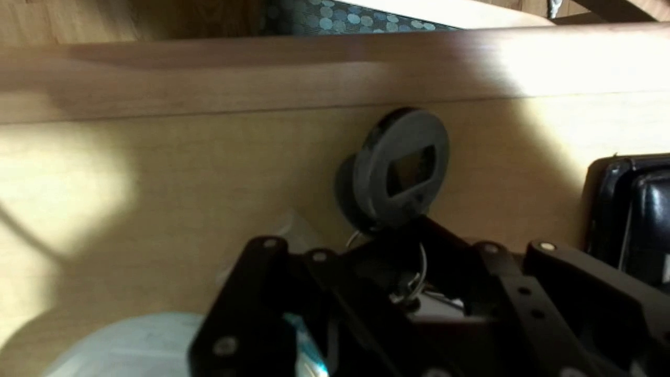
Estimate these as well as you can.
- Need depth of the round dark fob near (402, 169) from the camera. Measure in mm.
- 160 mm
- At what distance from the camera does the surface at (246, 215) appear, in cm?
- 17.0 cm
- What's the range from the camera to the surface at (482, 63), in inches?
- 6.0 in
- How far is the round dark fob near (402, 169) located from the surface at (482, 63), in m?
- 0.052 m
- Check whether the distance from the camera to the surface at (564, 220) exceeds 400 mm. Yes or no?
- no
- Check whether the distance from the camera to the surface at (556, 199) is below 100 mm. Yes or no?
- no
